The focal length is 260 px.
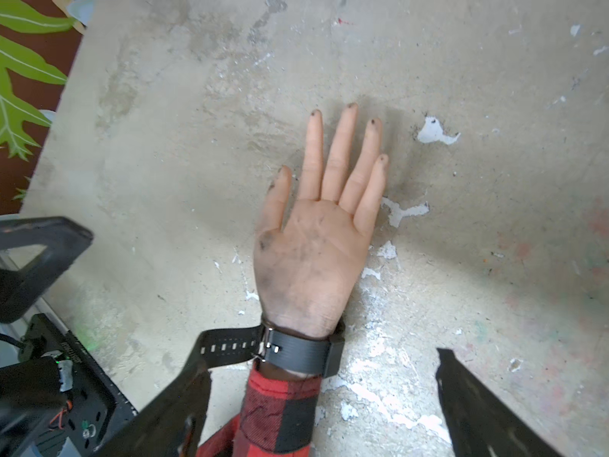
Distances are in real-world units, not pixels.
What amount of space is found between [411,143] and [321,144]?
0.249 ft

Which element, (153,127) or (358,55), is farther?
(153,127)

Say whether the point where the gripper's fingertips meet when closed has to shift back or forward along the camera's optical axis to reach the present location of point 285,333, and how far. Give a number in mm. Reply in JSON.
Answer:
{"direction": "forward", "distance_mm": 87}

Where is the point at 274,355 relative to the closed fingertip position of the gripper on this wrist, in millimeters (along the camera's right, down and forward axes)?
(-28, 32, 85)

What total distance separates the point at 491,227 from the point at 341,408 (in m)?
0.182

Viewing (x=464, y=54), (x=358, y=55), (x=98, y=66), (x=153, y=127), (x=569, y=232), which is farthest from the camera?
(x=98, y=66)

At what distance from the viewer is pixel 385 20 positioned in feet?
0.755

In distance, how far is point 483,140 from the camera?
0.617ft

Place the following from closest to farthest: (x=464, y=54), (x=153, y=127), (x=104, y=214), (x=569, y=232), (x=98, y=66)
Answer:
(x=569, y=232) → (x=464, y=54) → (x=153, y=127) → (x=104, y=214) → (x=98, y=66)

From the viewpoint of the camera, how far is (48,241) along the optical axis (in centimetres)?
11.1

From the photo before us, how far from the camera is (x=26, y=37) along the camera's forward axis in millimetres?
432

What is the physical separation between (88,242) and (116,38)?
43.5cm

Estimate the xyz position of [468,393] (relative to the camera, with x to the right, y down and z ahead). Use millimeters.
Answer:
(49, 46, 73)

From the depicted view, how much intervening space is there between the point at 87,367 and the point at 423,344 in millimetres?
415

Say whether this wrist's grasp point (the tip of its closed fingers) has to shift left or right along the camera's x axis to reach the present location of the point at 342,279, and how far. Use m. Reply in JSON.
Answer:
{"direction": "right", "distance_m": 0.020}

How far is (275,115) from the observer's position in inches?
10.66

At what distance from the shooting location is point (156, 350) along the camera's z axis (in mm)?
310

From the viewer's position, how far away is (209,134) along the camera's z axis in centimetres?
30.7

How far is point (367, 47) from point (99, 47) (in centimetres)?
42.8

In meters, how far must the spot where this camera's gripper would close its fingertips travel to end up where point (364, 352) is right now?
0.132

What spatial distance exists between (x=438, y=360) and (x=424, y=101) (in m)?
0.195

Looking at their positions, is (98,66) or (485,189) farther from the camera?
(98,66)

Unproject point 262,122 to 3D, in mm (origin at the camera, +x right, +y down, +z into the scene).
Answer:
(-43, -106, 276)

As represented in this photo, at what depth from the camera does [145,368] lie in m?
0.314

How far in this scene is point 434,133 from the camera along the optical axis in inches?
8.00

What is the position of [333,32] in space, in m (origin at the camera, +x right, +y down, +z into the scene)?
(0.029, -0.180, 0.251)

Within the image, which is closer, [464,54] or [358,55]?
[464,54]
